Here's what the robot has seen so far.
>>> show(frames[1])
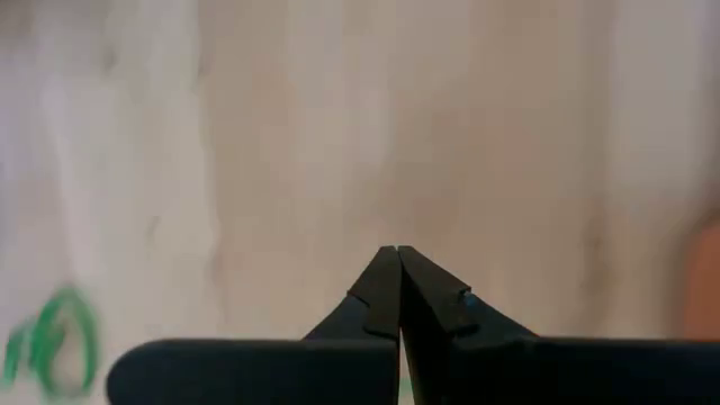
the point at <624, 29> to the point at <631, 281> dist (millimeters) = 113
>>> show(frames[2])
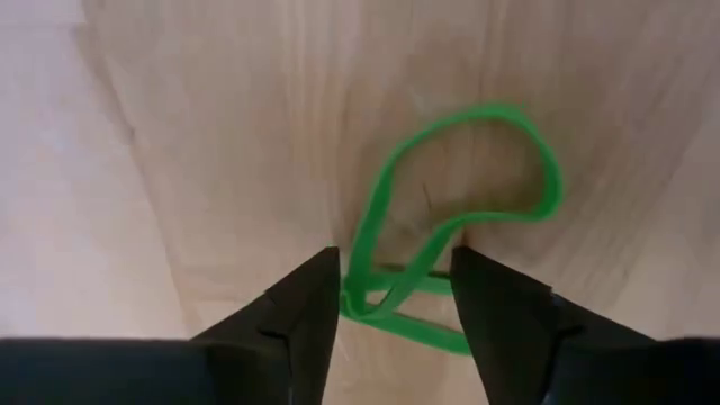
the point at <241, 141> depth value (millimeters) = 93
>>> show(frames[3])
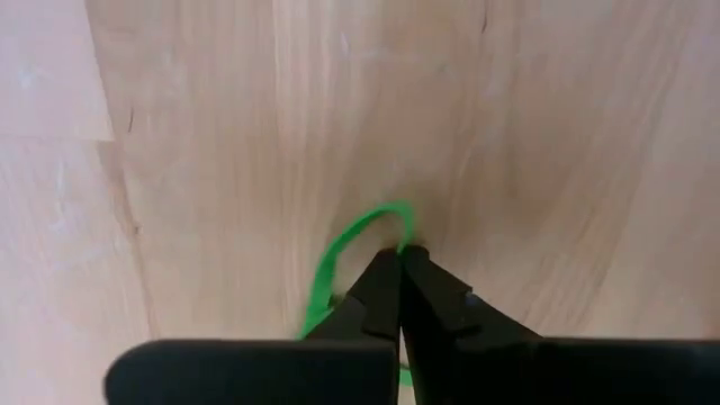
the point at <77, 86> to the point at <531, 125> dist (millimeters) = 115
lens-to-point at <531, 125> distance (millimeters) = 87
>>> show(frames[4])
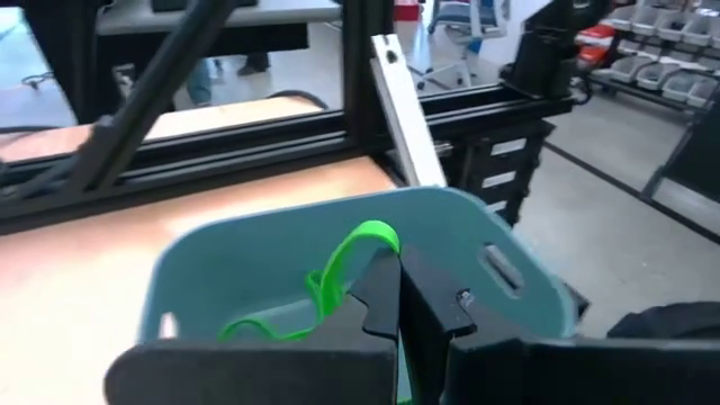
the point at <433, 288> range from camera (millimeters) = 77
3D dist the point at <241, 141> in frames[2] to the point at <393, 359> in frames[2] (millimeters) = 88
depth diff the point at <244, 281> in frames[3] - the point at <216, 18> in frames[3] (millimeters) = 24
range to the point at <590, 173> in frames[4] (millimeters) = 1896
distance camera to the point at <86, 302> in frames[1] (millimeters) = 210
